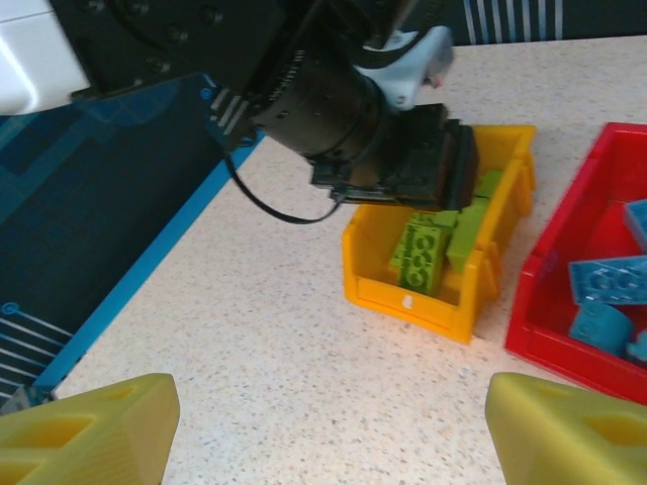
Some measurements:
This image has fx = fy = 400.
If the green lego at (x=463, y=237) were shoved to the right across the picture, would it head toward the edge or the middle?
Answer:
the edge
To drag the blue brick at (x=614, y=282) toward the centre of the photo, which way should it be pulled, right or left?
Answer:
left
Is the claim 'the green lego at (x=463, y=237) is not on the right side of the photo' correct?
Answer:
no
